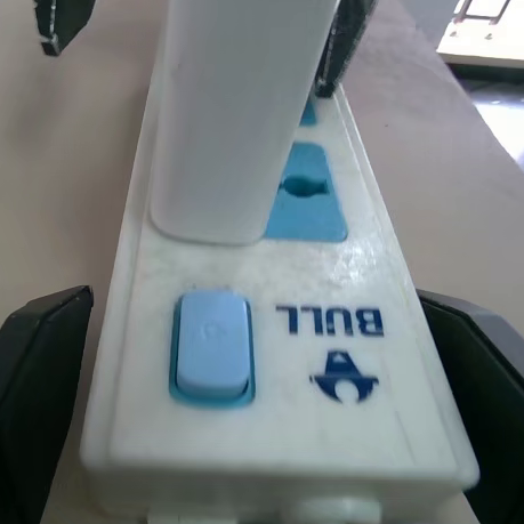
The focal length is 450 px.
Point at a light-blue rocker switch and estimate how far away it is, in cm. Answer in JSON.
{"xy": [212, 362], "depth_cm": 7.0}
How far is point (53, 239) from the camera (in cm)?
11.6
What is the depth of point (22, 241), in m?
0.115
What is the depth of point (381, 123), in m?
0.166
